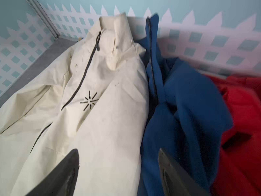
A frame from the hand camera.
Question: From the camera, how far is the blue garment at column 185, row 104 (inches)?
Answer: 5.8 in

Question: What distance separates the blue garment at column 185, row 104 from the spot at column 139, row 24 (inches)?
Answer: 14.4 in

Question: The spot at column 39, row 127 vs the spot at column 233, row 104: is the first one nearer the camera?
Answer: no

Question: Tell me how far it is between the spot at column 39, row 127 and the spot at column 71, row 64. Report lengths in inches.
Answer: 9.7 in

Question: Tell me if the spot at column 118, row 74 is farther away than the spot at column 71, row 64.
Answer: no

